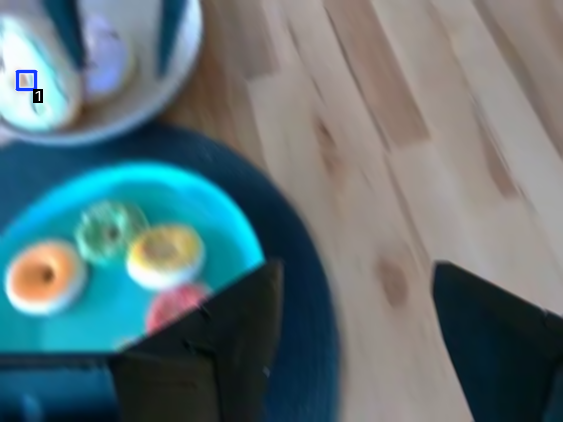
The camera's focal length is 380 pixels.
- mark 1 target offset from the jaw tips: 24.8 cm left; 5.4 cm up; 21.3 cm forward
